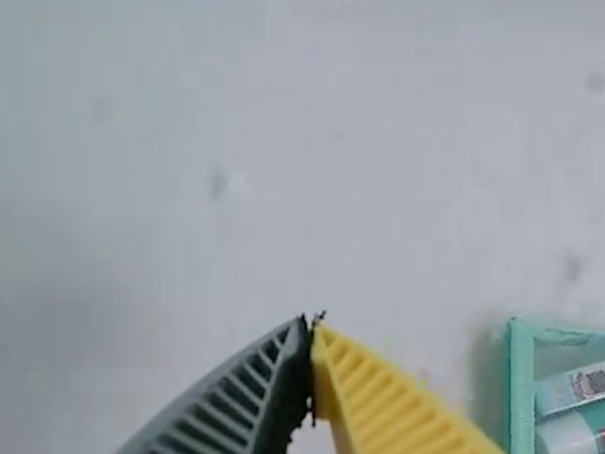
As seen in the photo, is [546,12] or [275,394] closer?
[275,394]

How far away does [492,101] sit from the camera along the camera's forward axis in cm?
33.7

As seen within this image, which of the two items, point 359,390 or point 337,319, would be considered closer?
point 359,390

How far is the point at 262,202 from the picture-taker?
32.7cm

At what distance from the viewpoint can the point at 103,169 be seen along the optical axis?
0.356 meters

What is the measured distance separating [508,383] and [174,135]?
0.738ft

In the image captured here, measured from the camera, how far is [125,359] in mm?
309

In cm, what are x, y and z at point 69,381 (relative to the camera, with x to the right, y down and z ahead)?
(-11.5, 7.7, 31.1)

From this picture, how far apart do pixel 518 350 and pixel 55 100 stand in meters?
0.298

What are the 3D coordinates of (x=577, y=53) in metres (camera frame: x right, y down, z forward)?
(0.161, -0.102, 0.348)

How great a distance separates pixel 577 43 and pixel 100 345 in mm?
315

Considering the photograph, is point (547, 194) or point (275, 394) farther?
point (547, 194)

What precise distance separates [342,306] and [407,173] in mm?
81

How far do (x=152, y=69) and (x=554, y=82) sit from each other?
236mm

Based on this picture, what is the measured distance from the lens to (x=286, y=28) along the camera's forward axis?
0.379m

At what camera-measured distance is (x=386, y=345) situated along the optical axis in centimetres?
29.0

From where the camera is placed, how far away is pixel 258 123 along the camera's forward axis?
349mm

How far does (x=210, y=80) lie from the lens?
36.8 cm

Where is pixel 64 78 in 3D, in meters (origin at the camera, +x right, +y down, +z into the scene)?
(-0.143, -0.089, 0.384)

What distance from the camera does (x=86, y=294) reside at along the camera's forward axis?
1.074 ft

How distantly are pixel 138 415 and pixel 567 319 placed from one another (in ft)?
0.692
